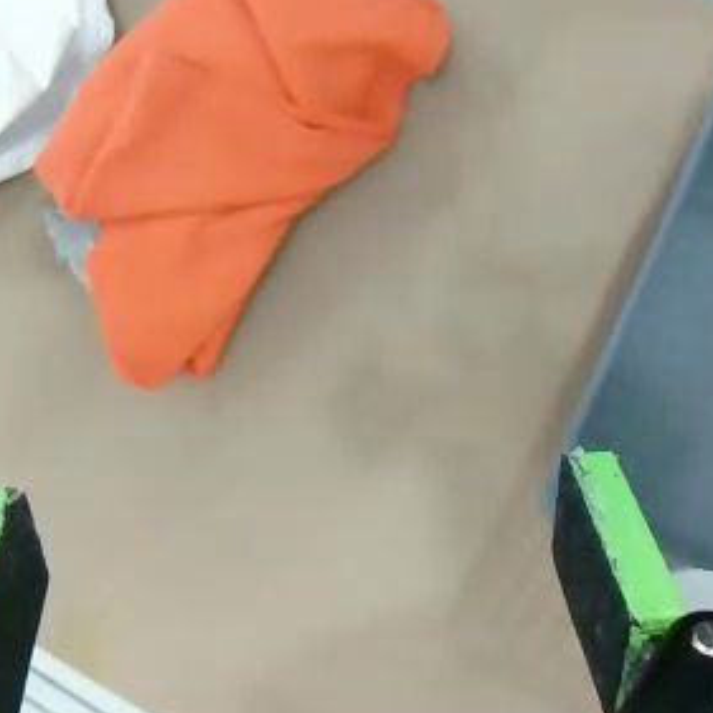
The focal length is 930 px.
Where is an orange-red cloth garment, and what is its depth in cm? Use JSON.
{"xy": [262, 82], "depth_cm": 53.2}
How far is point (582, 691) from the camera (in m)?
0.523
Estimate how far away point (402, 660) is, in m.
0.545
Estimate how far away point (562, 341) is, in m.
0.554
